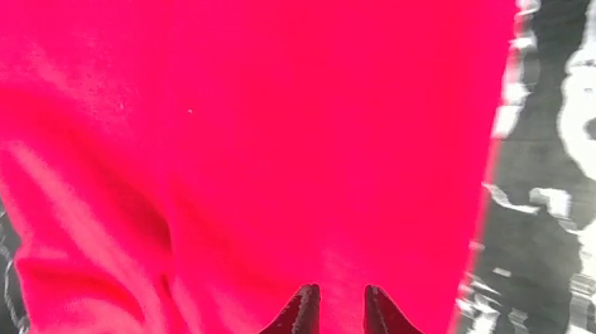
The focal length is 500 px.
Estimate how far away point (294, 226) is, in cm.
18.6
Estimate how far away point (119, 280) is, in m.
0.195
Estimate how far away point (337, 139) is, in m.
0.175
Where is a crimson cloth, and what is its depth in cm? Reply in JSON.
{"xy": [234, 116], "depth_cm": 17.2}
